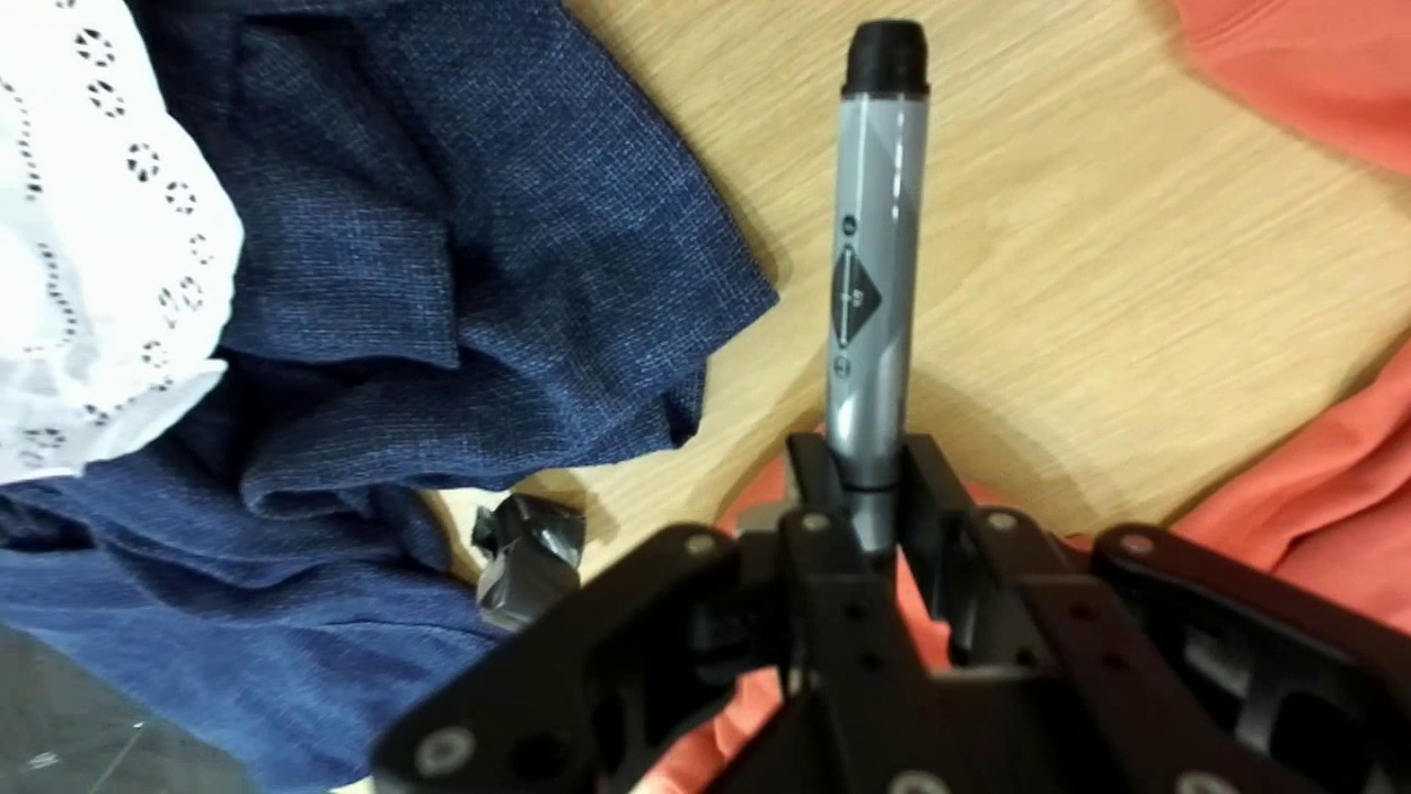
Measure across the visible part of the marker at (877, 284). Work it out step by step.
Real span ≈ 1.5 cm
Endpoints: (831, 282), (914, 287)
Apparent span = √((914 - 831)² + (287 - 282)²) = 83 px
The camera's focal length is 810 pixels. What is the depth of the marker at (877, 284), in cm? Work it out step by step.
Distance = focal length × real span / apparent span = 810 × 1.5 / 83 = 14.6 cm
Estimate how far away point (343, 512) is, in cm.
40.1
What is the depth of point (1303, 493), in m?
0.39
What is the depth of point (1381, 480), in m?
0.37
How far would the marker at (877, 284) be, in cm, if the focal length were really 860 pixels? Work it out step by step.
Distance = focal length × real span / apparent span = 860 × 1.5 / 83 = 15.5 cm
